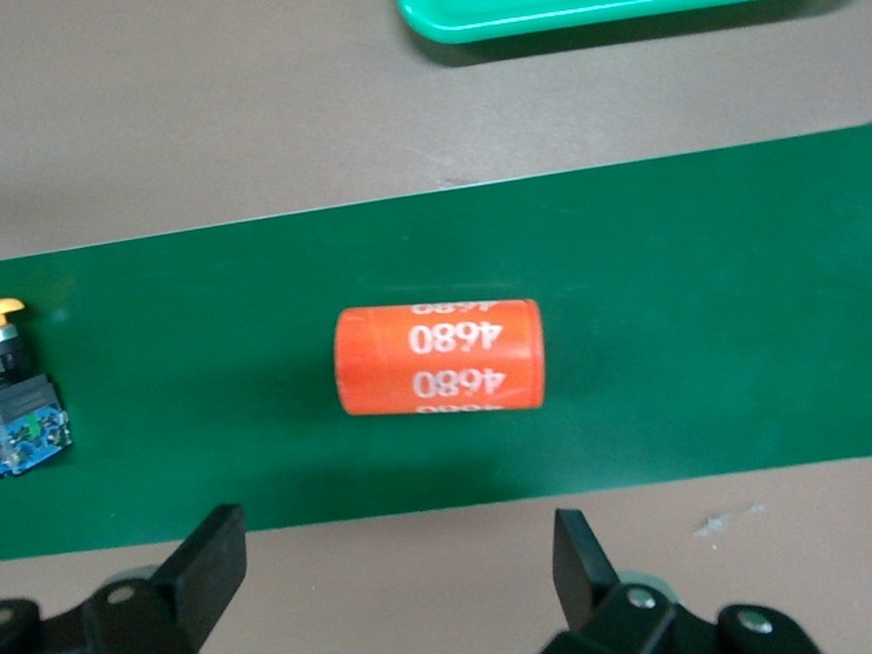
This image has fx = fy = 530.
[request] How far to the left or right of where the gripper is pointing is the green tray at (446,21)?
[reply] right: 0.6 inches
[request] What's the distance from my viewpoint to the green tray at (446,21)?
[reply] approx. 10.6 inches
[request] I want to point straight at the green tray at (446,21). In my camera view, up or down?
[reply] up
